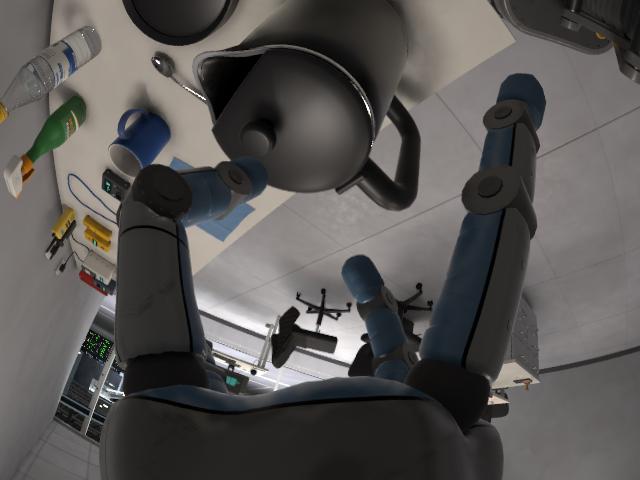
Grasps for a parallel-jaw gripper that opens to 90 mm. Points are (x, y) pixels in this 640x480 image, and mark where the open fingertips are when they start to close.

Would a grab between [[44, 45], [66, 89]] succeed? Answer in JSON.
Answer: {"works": false, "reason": "slips"}

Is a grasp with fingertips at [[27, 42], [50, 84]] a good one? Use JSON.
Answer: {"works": false, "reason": "finger_hits_object"}

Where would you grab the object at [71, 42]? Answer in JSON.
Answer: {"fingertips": [[31, 51], [55, 94]]}

